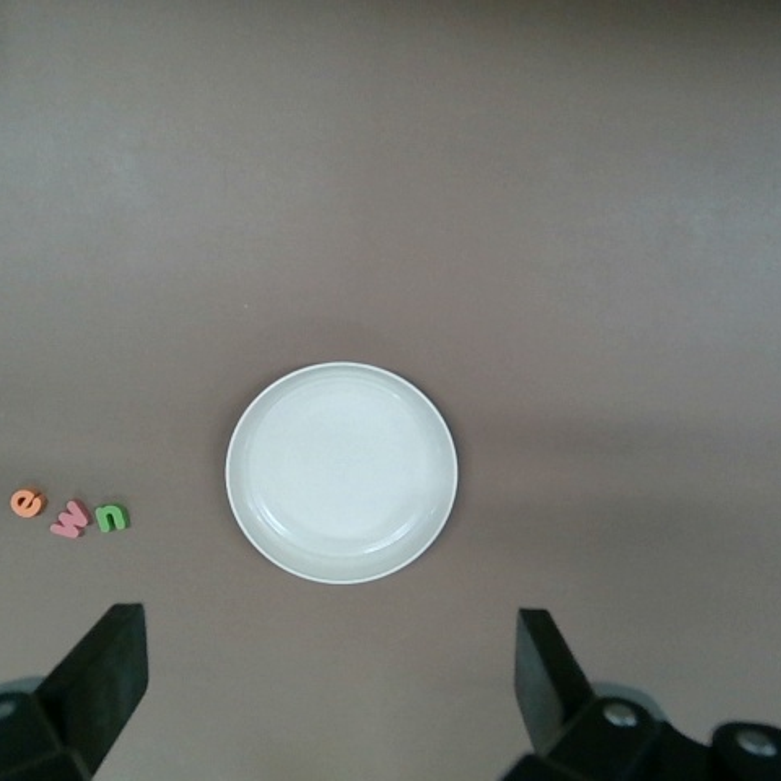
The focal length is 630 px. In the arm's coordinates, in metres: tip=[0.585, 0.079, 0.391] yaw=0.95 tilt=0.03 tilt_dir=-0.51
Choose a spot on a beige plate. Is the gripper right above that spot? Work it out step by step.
Beige plate: at (344, 472)
Going straight down, the gripper lands at: (359, 395)
Error right in the image ≈ -0.015 m
Error up in the image ≈ -0.070 m
Image right, in the arm's axes = (cos(yaw), sin(yaw)) = (cos(0.95), sin(0.95)) = (0.582, 0.813)
Image up, in the arm's axes = (-sin(yaw), cos(yaw)) = (-0.813, 0.582)
Move = error right × image right + error up × image up = -0.015 × (0.582, 0.813) + (-0.070) × (-0.813, 0.582) = (0.048, -0.053) m
New position = tip + move = (0.585, 0.079) + (0.048, -0.053) = (0.633, 0.026) m
Distance to move = √(0.048² + (-0.053)²) = 0.072 m
Lined up (within 0.02 m)? 0.072 ≥ 0.02, so no
